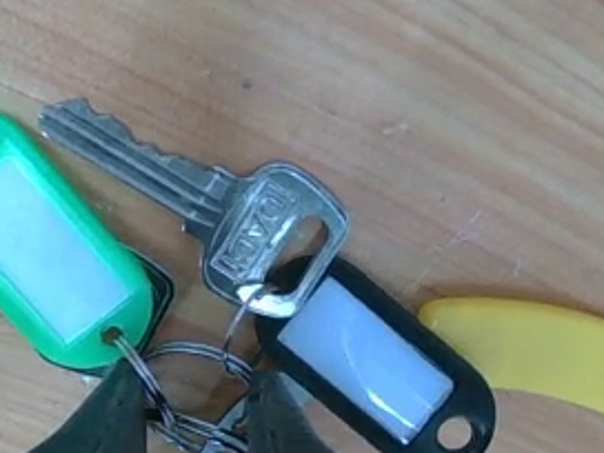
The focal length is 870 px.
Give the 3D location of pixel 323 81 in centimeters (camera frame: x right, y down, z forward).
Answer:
(0.3, -2.3, 14.0)

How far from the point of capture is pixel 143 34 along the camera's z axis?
13.2 cm

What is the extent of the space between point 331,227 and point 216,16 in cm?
4.0

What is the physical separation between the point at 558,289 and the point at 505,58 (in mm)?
46

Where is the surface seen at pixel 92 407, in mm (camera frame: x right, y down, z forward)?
(-29, 25, 118)

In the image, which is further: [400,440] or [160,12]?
[400,440]

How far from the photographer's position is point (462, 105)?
0.479ft

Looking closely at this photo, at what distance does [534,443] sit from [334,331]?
0.056m

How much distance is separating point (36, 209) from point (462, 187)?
0.235 feet

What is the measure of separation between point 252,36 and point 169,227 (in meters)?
0.034

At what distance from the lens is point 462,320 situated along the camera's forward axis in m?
0.161

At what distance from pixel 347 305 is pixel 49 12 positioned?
6.8 cm

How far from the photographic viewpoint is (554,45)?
0.145m

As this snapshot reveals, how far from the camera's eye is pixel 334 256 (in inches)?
5.91

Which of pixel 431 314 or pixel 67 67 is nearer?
pixel 67 67

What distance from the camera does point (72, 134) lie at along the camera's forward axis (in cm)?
13.5

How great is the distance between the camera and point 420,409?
0.514 ft

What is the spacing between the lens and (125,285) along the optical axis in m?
0.142

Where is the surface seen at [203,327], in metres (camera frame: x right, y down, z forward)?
(-0.018, 0.018, 0.153)

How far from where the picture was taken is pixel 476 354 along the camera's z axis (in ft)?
0.540

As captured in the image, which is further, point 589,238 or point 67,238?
point 589,238
